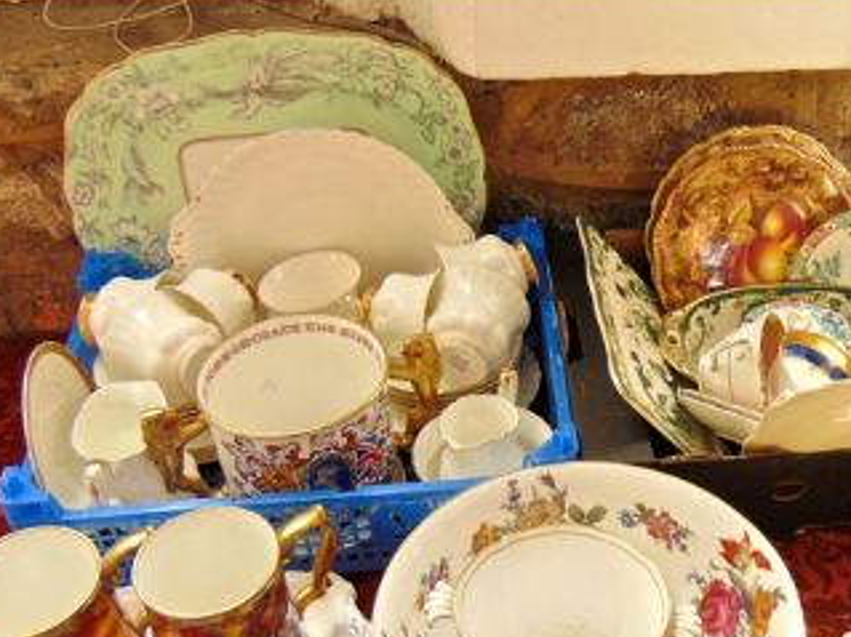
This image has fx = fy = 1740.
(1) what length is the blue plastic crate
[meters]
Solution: 0.40
